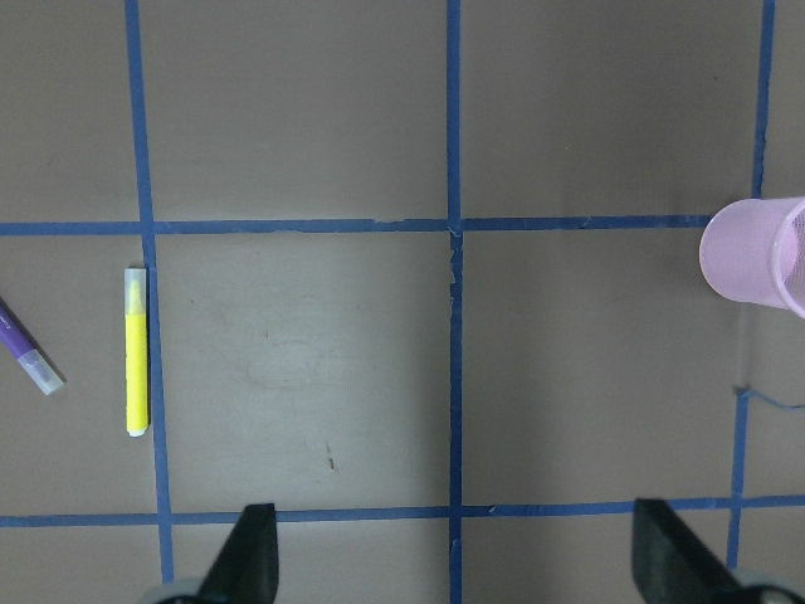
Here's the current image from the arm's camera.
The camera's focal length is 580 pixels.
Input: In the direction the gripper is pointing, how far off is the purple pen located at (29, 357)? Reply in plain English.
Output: 11.5 inches more.
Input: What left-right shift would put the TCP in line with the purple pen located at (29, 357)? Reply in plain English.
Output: Roughly 12.2 inches left for the purple pen located at (29, 357).
